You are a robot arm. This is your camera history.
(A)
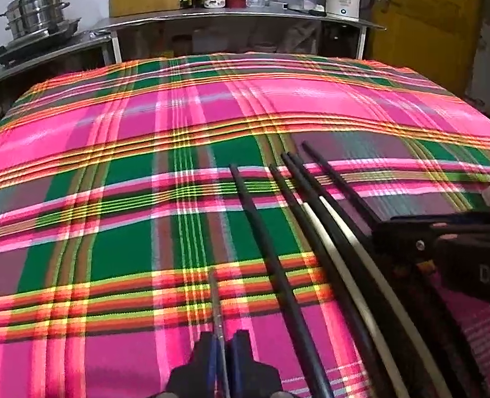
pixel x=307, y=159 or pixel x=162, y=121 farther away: pixel x=162, y=121
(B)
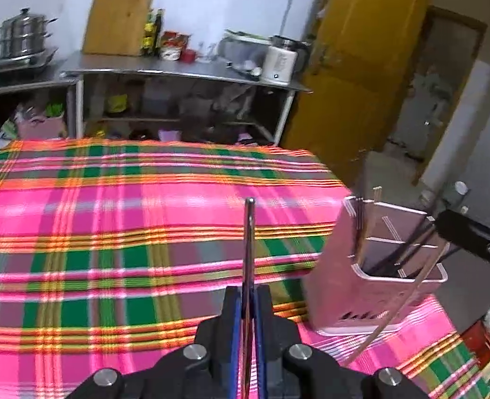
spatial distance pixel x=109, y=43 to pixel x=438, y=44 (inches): 133.2
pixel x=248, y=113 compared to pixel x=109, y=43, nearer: pixel x=109, y=43
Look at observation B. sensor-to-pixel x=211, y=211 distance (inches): 17.5
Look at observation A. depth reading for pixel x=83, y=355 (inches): 4.2
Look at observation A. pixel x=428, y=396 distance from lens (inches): 3.7
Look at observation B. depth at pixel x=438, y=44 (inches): 98.3
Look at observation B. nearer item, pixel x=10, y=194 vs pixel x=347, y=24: pixel x=10, y=194
